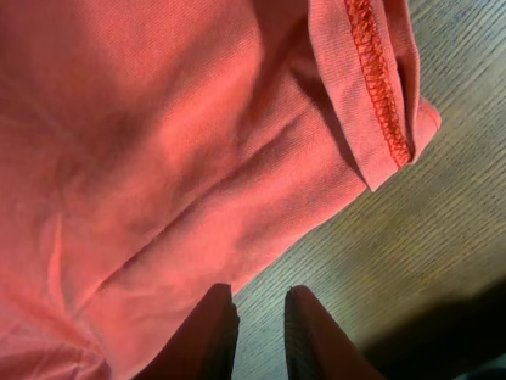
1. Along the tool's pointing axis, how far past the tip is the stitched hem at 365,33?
About 1.5in, forward only.
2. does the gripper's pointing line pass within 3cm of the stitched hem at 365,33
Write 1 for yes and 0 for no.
0
